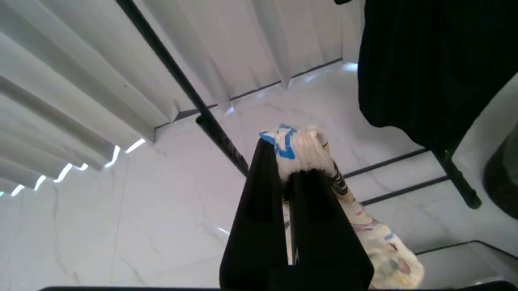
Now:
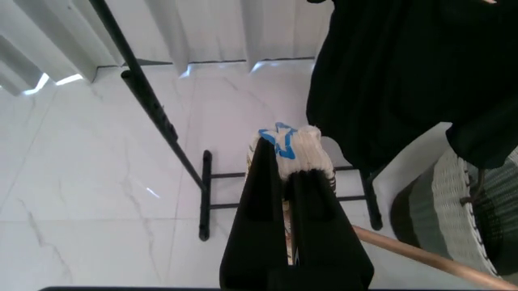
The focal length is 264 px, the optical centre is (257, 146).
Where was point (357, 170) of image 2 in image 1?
[429, 152]
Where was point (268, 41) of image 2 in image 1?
[297, 57]
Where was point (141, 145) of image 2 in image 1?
[210, 185]
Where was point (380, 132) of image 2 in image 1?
[448, 101]
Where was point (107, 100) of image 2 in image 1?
[170, 154]
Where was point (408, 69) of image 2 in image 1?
[461, 29]
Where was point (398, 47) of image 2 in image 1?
[444, 13]
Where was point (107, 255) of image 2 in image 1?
out of view
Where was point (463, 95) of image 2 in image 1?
out of view
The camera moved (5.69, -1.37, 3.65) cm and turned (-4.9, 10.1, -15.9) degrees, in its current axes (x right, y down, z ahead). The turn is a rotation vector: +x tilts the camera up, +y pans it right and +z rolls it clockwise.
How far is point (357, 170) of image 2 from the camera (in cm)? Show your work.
Same point in image 1: (429, 152)
Lens distortion: small
Without the rotation = (429, 152) rotated by (4.9, -10.1, 15.9) degrees = (365, 167)
Disparity in x = 365 − 357 = 8 px, too small to triangulate
Estimated depth ≈ 120.6 cm
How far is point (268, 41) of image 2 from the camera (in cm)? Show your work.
Same point in image 1: (297, 57)
Lens distortion: small
Without the rotation = (297, 57) rotated by (4.9, -10.1, 15.9) degrees = (277, 42)
Disparity in x = 277 − 268 = 9 px, too small to triangulate
Estimated depth ≈ 143.9 cm
